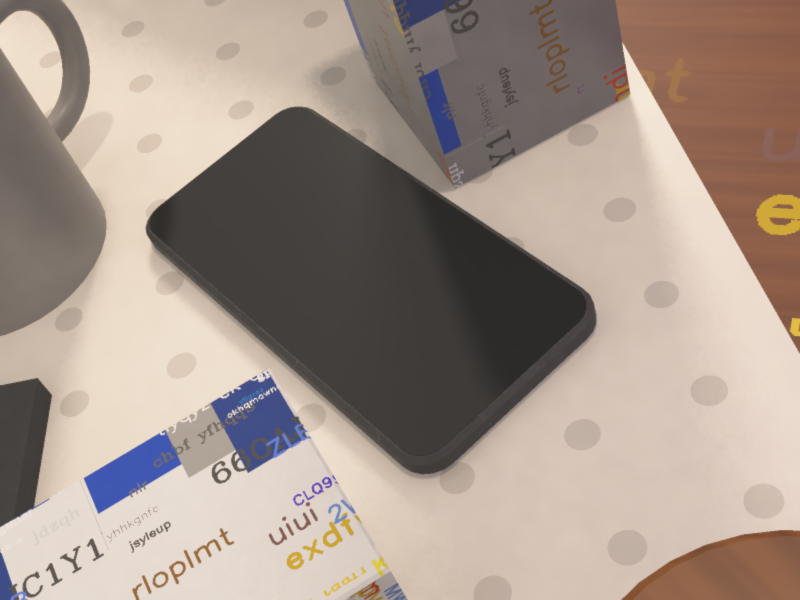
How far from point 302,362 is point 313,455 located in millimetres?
103

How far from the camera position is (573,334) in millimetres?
363

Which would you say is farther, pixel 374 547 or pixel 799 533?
pixel 374 547

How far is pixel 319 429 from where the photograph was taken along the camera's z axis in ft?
1.23

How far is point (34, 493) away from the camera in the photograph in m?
0.39

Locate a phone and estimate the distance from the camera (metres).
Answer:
(372,286), 0.392 metres

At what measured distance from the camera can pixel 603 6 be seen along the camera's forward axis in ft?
1.29

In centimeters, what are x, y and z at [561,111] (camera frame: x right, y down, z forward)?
(5.3, -6.2, 41.6)

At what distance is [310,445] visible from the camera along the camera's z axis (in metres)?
0.28

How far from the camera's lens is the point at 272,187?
1.415ft

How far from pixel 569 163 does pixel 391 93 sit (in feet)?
0.23

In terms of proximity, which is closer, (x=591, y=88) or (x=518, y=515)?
(x=518, y=515)

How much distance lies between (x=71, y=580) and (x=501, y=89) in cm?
20.5

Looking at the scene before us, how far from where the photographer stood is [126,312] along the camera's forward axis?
42.4 cm

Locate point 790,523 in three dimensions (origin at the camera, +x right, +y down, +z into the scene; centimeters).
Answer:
(9.8, 5.6, 31.9)

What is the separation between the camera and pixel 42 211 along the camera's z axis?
0.41m

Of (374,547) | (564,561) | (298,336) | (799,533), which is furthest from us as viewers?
(298,336)

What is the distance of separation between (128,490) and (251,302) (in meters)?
0.12
